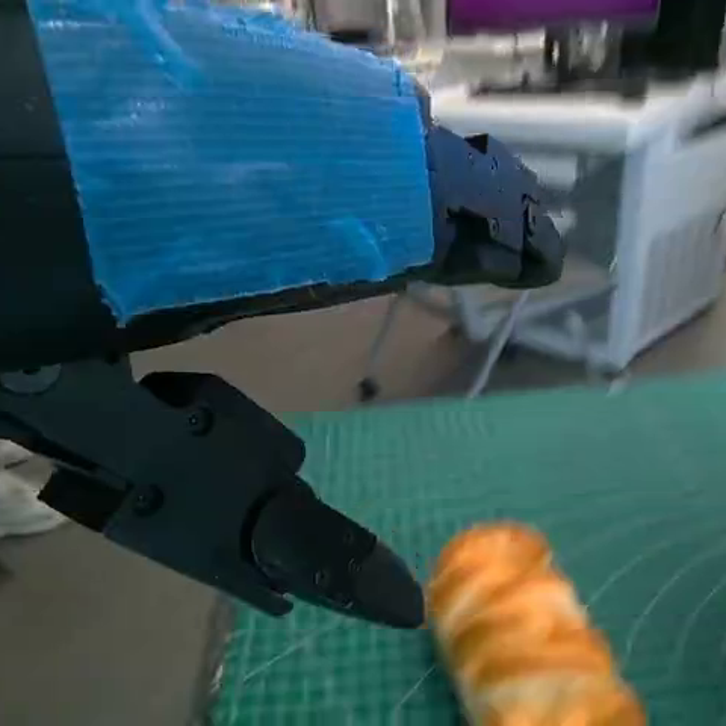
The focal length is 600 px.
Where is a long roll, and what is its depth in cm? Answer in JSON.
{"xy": [522, 634], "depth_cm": 22.3}
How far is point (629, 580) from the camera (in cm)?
29.7
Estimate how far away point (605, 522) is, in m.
0.33
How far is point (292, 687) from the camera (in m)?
0.26
